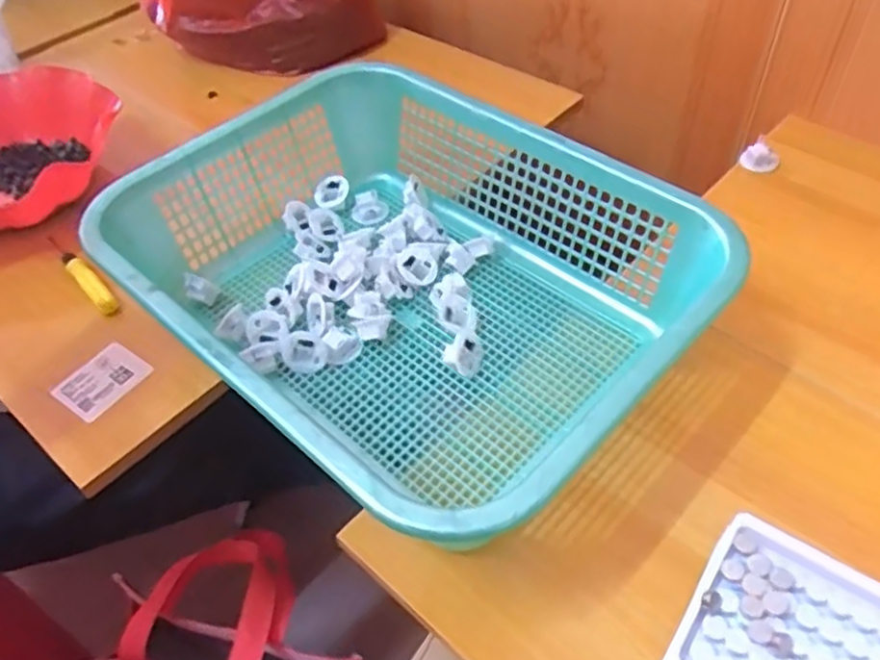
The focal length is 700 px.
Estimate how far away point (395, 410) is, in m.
0.44
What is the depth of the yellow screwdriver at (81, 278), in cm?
59.2
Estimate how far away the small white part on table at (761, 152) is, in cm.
63.8
